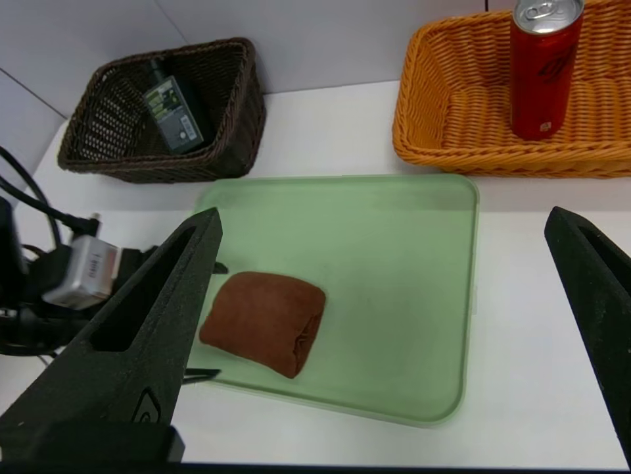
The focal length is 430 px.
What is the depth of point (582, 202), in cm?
43.7
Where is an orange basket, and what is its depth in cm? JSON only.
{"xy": [407, 125], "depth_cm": 45.3}
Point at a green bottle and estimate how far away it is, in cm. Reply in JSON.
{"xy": [173, 112], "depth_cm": 59.7}
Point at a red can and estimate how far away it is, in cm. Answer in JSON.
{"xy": [543, 79], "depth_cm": 39.0}
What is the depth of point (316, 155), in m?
0.58
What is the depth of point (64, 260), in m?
0.29
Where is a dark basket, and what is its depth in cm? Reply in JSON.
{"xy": [244, 112], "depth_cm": 56.1}
